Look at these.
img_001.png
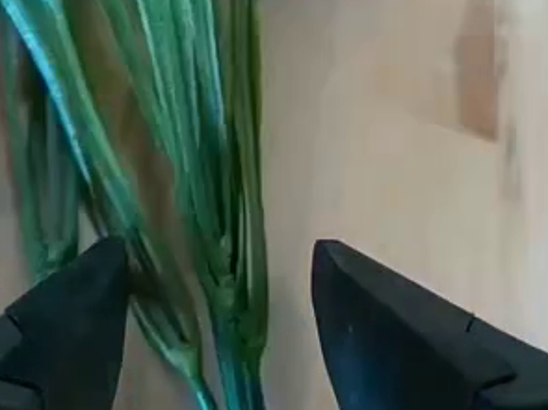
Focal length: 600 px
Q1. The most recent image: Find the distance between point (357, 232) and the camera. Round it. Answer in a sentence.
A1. That's 13 centimetres.

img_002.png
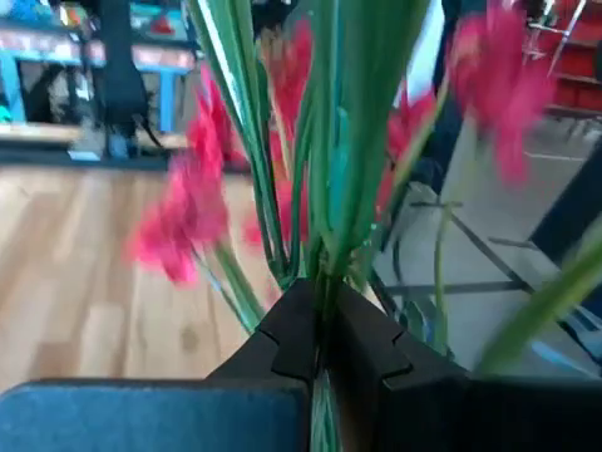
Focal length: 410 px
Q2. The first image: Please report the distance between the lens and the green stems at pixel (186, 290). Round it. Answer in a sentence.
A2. The green stems at pixel (186, 290) sit about 11 centimetres away.

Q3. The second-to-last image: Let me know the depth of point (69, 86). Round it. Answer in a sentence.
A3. I'd say 10 centimetres.

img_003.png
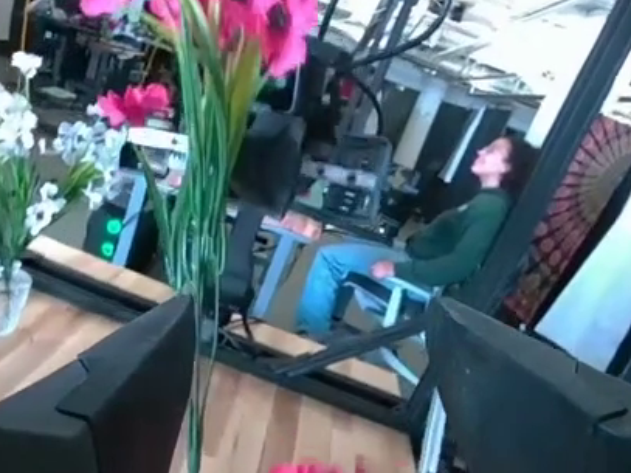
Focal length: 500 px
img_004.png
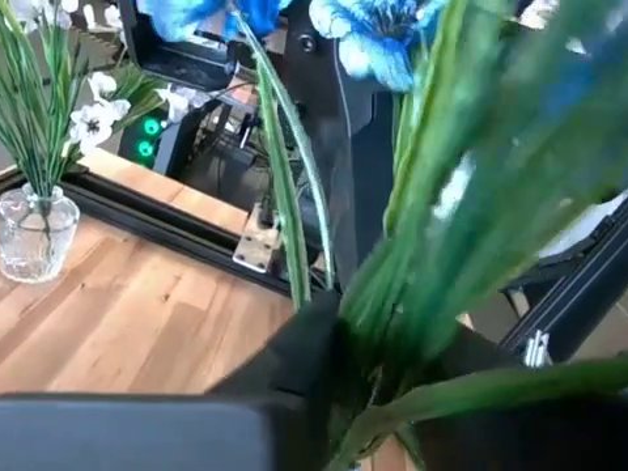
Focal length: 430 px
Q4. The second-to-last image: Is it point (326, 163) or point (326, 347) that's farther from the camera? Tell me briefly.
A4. Point (326, 347).

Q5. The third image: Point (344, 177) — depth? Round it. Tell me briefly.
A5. Depth: 34 centimetres.

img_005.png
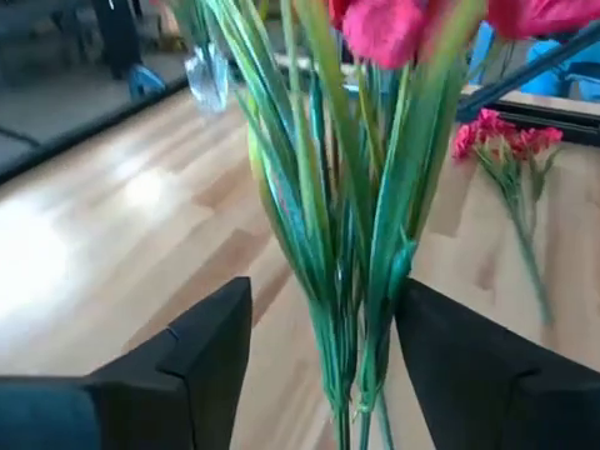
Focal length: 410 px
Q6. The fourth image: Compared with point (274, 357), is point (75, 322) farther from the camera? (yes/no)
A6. yes

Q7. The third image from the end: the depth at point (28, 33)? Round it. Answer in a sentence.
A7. It's 490 centimetres away.

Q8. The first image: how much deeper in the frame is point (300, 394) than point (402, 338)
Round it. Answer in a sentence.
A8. That's about 4 centimetres.

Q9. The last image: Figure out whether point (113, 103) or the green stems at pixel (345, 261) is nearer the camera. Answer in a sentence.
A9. The closer one is the green stems at pixel (345, 261).

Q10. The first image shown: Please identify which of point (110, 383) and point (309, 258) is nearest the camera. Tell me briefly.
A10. Looks like point (110, 383).

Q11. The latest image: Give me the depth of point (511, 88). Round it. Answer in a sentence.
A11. I'd say 62 centimetres.

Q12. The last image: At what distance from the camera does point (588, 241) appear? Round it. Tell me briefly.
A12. Depth: 44 centimetres.

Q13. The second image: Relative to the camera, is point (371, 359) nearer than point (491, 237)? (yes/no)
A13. yes

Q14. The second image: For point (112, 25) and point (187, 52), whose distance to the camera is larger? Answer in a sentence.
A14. I'd go with point (187, 52).

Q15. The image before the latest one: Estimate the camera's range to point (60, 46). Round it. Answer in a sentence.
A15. The camera is 31 centimetres from point (60, 46).

